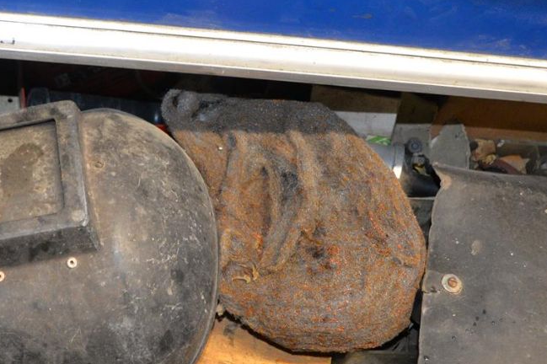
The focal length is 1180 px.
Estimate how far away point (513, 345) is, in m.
0.696
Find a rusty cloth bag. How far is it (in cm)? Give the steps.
Location: (302, 222)
Opposite edges: (182, 90), (386, 339)
Apparent span = √((386 − 182)² + (339 − 90)²) = 322 px
Actual span ≈ 20.0 cm
Depth = focal length × actual span / apparent span = 1180 × 20.0 / 322 = 73.3 cm
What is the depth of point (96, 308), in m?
0.658
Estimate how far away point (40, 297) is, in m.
0.655
